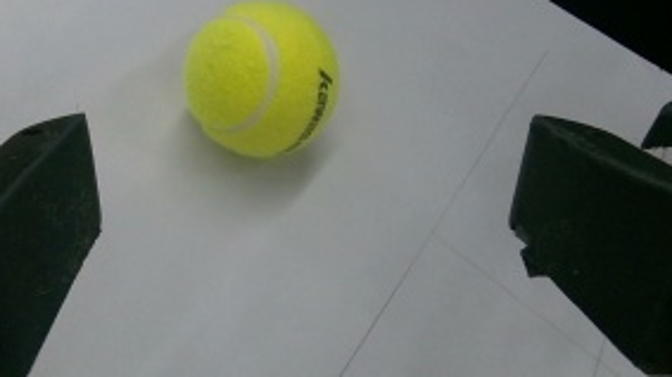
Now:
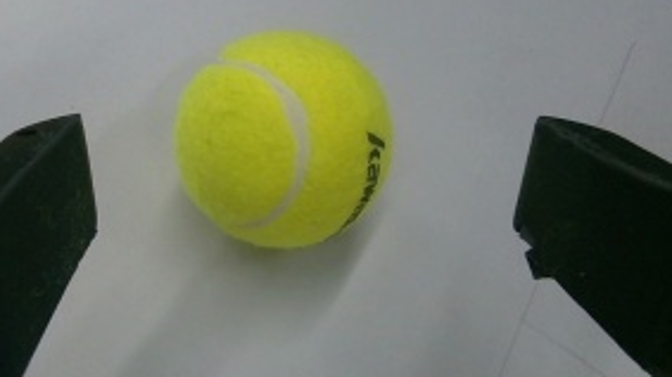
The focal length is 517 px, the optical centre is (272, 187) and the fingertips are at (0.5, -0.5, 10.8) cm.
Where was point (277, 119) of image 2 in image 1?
[258, 51]
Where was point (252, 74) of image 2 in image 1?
[243, 23]
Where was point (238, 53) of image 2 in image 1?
[235, 10]
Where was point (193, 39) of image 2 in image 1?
[198, 17]
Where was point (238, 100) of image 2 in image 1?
[233, 39]
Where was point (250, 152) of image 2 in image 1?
[238, 73]
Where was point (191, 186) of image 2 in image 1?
[194, 102]
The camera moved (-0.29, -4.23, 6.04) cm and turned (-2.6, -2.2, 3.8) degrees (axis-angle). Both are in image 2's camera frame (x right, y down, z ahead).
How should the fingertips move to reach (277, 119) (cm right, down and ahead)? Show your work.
In image 1: (258, 51)
Lens distortion: small
Corrected for the turn = (258, 51) rotated by (2.6, 2.2, -3.8) degrees = (268, 26)
Parallax in y = 26 - 119 = -93 px
Pixels from centre = 26 - 187 = -161 px
Depth = (focal length × move down - pixels from centre × move ahead) / parallax = (517 × (-4.23) - (-161) × 6.04) / (-93) = (-2186.91 - (-972.44)) / (-93) = -1214.47 / (-93) = 13.1 cm
Right of the camera = (x - centre x) × depth / focal length = (277 - 272) × 13.1 / 517 = 0.1 cm
Down from the camera = (y - centre y) × depth / focal length = (119 - 187) × 13.1 / 517 = -1.7 cm
From the fingertips = (right, down, depth) - fingertips = (0.1, -1.7, 13.1) - (0.5, -0.5, 10.8) = (-0.4, -1.2, 2.3) cm
Between the fingers? no
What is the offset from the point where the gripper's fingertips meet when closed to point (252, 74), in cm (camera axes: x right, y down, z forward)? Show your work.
In image 1: (243, 23)
Lens distortion: small
Corrected for the turn = (243, 23) rotated by (2.6, 2.2, -3.8) degrees = (251, -1)
Parallax in y = -1 - 74 = -75 px
Pixels from centre = -1 - 187 = -188 px
Depth = (focal length × move down - pixels from centre × move ahead) / parallax = (517 × (-4.23) - (-188) × 6.04) / (-75) = (-2186.91 - (-1135.52)) / (-75) = -1051.39 / (-75) = 14.0 cm
Right of the camera = (x - centre x) × depth / focal length = (252 - 272) × 14.0 / 517 = -0.5 cm
Down from the camera = (y - centre y) × depth / focal length = (74 - 187) × 14.0 / 517 = -3.1 cm
From the fingertips = (right, down, depth) - fingertips = (-0.5, -3.1, 14.0) - (0.5, -0.5, 10.8) = (-1.0, -2.6, 3.2) cm
Between the fingers? no
